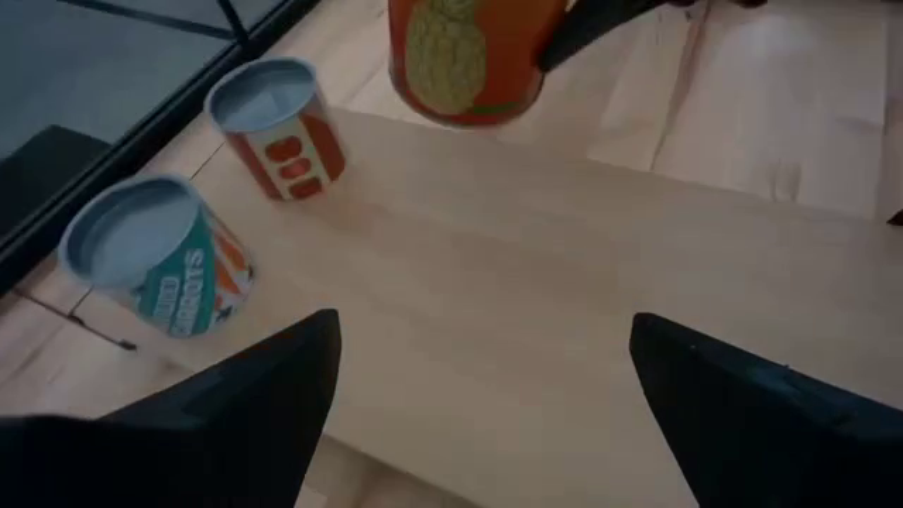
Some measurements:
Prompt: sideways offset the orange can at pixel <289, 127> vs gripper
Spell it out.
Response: Left by four inches

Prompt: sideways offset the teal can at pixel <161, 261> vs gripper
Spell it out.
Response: Left by six inches

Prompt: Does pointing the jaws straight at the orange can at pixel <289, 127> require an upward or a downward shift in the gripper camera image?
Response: Up

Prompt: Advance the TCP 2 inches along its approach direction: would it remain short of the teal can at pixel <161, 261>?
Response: Yes

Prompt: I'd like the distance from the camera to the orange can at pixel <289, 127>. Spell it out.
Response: Ten inches

